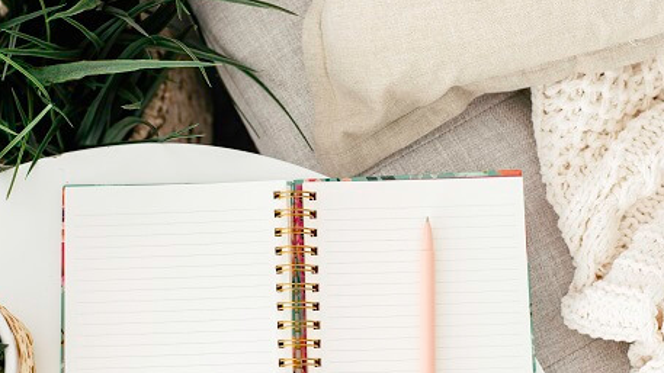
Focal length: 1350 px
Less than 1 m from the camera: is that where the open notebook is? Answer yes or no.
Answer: yes
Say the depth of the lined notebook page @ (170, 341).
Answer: about 0.852 m
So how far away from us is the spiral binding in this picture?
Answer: about 0.856 m
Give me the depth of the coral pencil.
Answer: about 0.841 m
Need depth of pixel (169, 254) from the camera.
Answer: about 0.859 m
